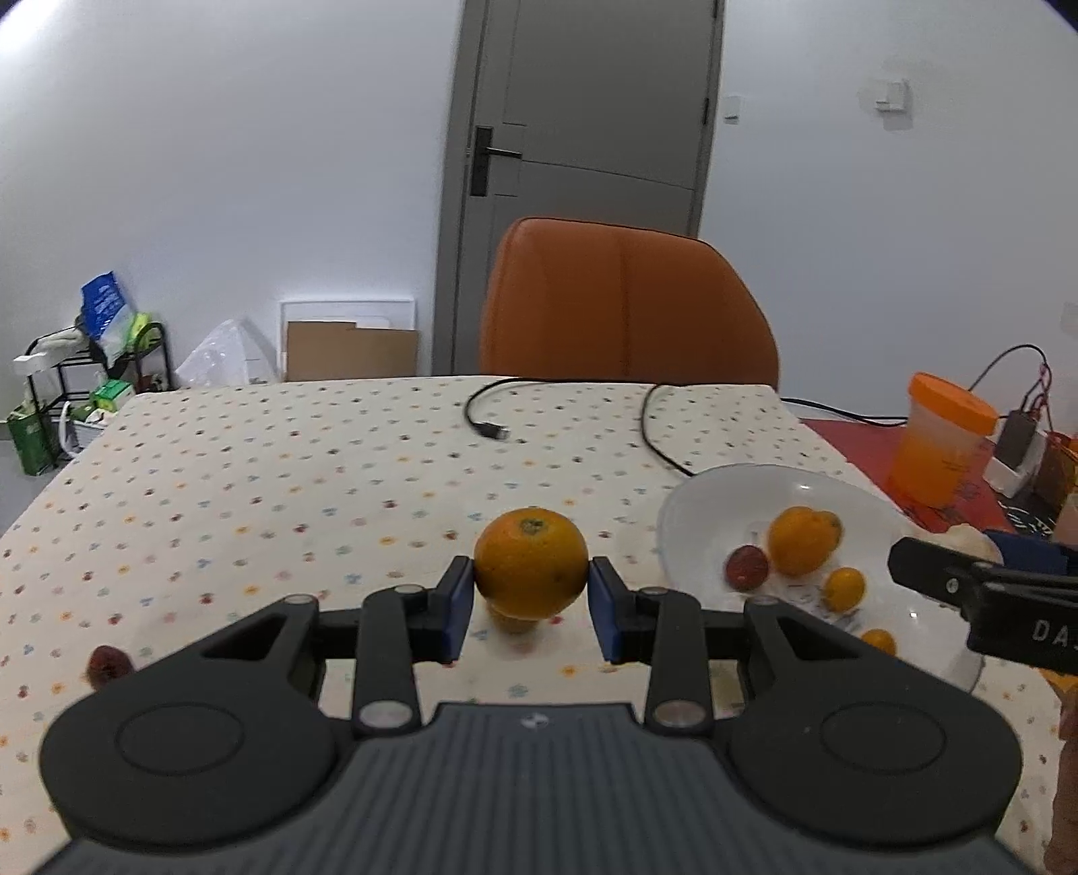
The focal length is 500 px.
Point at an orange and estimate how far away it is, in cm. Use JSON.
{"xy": [529, 554], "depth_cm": 14.0}
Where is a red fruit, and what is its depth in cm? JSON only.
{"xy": [746, 569], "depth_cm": 24.6}
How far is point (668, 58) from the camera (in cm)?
126.7
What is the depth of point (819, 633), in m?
0.078
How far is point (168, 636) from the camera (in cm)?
18.2
